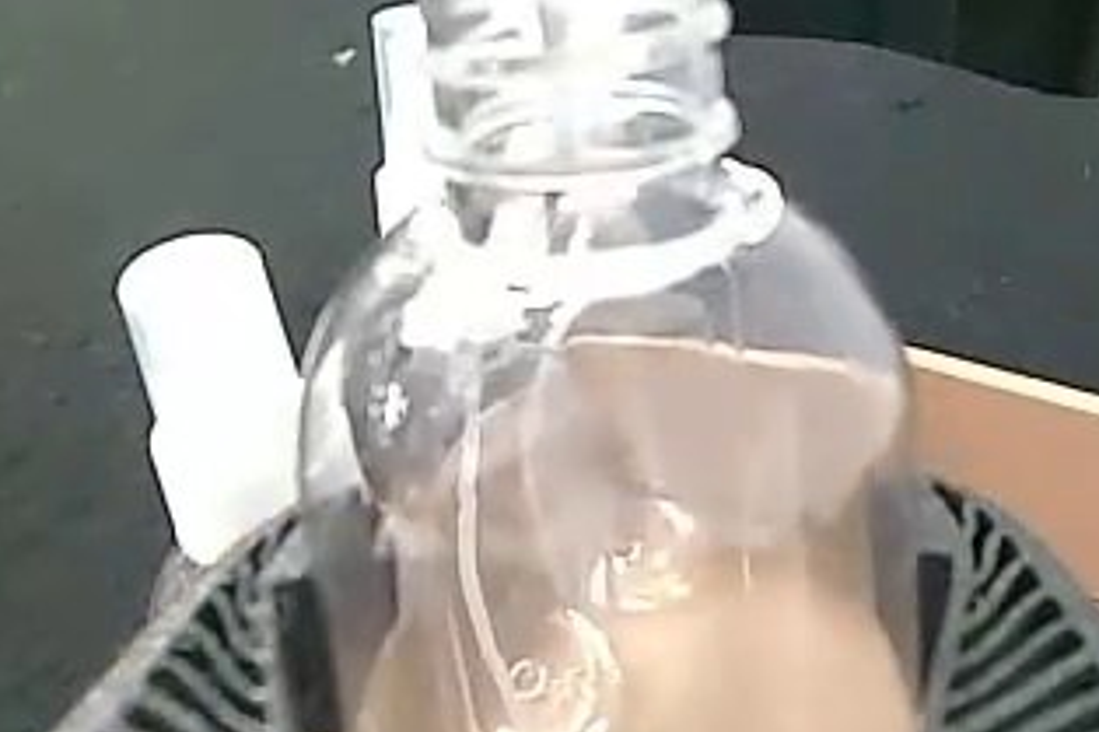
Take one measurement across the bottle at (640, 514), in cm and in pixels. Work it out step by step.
Real span ≈ 4.4 cm
Edges: (302, 514), (908, 514)
Span in the image = 908 − 302 = 606 px
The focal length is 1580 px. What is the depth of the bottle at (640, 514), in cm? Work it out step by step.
Depth = focal length × real span / span in the image = 1580 × 4.4 / 606 = 11.5 cm
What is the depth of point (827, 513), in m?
0.112
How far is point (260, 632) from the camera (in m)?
0.108
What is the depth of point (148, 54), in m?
0.517
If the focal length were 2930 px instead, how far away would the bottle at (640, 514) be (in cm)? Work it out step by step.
Depth = focal length × real span / span in the image = 2930 × 4.4 / 606 = 21.3 cm
